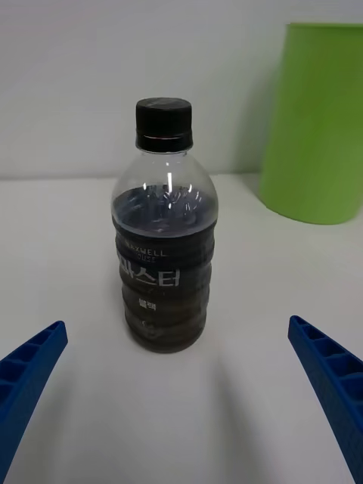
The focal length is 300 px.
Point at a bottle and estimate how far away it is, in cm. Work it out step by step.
Pixel: (164, 231)
Edge pixels: (114, 225), (215, 225)
Size in pixels = 215 - 114 = 101 px
Actual size ≈ 6.2 cm
Distance from the camera = focal length · actual size / size in pixels = 300 · 6.2 / 101 = 18.4 cm
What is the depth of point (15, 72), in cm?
41.3
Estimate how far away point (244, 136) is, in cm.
50.3
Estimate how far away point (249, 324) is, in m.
0.265
